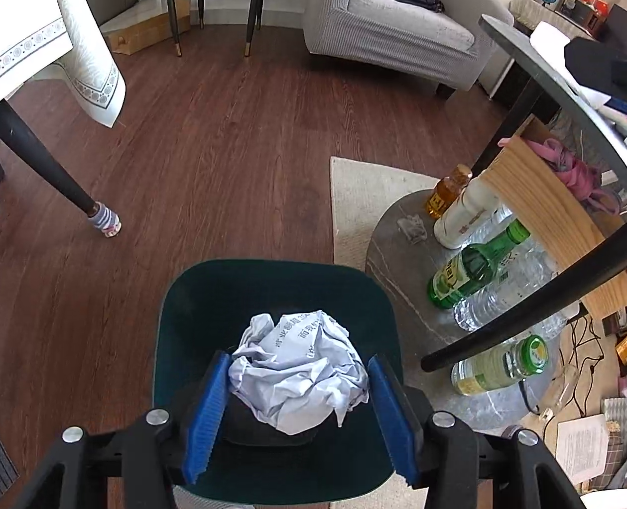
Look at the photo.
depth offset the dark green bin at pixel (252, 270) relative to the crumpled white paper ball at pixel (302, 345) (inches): 7
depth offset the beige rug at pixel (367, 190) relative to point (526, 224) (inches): 18
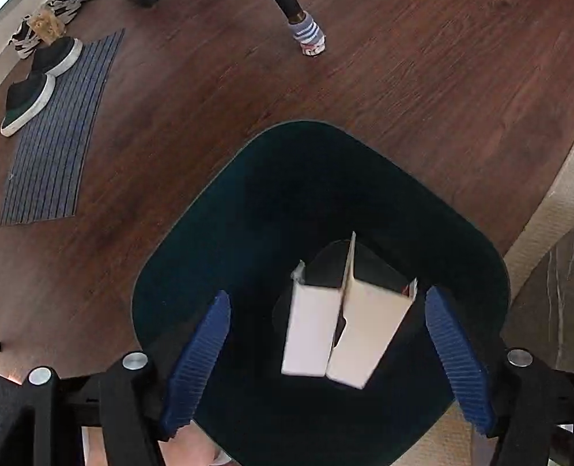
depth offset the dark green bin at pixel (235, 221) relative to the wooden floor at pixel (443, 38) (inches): -9
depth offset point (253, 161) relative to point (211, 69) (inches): -16
